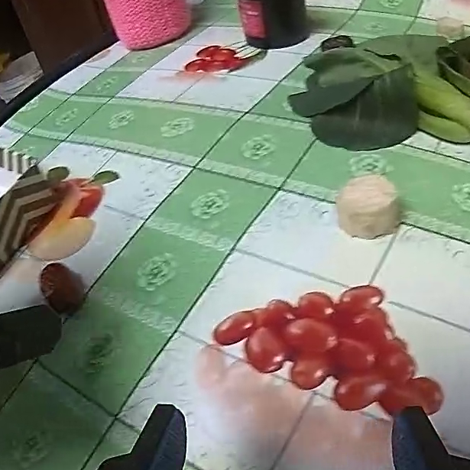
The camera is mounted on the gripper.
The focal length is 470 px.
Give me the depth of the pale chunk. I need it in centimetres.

20.3 centimeters.

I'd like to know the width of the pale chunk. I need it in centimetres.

3.0 centimeters.

